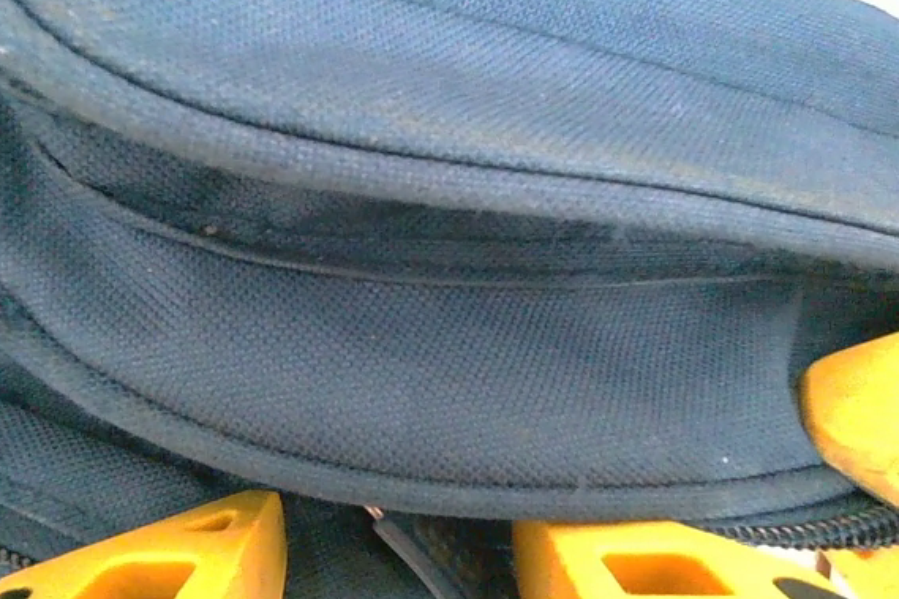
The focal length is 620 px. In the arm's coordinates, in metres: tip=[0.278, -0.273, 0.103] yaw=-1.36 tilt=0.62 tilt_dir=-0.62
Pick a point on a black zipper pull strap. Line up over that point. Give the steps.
Black zipper pull strap: at (441, 595)
Going straight down, the gripper lands at: (392, 513)
Offset right in the picture ≈ 0.002 m
Offset up in the picture ≈ -0.008 m
Picture right, in the arm's axes = (cos(yaw), sin(yaw)) = (cos(-1.36), sin(-1.36)) = (0.209, -0.978)
Picture up, in the arm's axes = (-sin(yaw), cos(yaw)) = (0.978, 0.209)
Move = offset right · picture right + offset up · picture up = 0.002 · (0.209, -0.978) + (-0.008) · (0.978, 0.209) = (-0.007, -0.004) m
New position = tip + move = (0.278, -0.273) + (-0.007, -0.004) = (0.271, -0.277) m
Length of the move = √((-0.007)² + (-0.004)²) = 0.008 m
Lined up before moving (within 0.02 m)? 0.008 < 0.02, so yes
